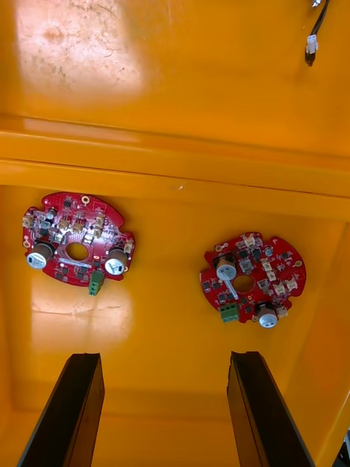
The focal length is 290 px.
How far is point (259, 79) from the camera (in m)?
0.21
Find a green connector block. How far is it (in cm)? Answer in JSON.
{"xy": [96, 281], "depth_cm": 24.5}
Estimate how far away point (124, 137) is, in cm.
19.3
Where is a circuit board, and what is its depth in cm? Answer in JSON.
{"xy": [273, 271], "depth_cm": 24.8}
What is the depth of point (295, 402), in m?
0.30
